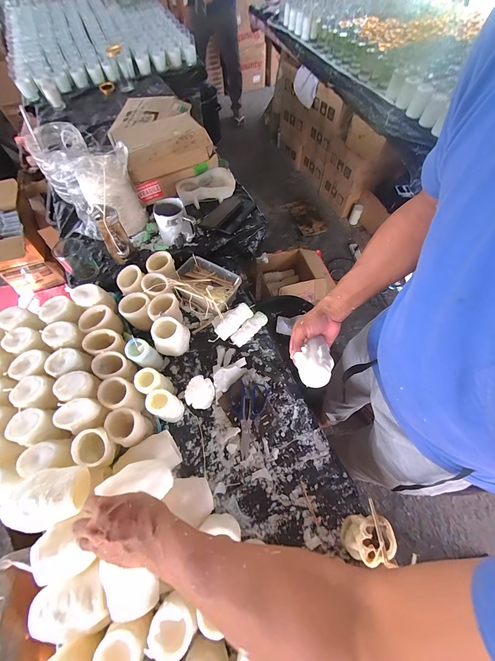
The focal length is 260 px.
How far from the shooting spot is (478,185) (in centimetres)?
20.5

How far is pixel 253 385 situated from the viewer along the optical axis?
614 millimetres

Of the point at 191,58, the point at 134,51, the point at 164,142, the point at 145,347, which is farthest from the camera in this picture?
the point at 191,58

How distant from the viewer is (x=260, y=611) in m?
0.23

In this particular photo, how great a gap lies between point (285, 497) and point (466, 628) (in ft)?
1.38

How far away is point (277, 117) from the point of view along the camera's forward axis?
214.3cm

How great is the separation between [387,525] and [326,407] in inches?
22.95

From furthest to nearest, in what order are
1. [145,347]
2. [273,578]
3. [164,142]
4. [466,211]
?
[164,142]
[145,347]
[273,578]
[466,211]

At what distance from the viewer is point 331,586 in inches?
8.75

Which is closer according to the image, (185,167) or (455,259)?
(455,259)

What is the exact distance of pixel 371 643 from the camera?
0.18 metres

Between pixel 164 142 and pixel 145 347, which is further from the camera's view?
pixel 164 142

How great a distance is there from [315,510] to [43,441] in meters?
0.55

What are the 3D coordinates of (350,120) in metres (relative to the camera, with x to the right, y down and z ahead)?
(0.582, -1.193, 1.500)

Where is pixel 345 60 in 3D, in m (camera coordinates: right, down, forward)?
(0.518, -1.420, 1.389)

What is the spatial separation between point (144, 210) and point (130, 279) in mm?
244

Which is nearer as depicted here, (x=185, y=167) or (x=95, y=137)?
(x=185, y=167)

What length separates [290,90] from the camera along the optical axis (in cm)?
181.5

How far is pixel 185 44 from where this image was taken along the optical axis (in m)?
1.34

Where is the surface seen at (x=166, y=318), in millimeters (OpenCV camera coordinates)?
(-186, -28, 604)

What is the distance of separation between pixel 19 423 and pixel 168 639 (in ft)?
1.42

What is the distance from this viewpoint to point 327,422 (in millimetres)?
1148

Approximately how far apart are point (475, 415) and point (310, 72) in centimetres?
208.9
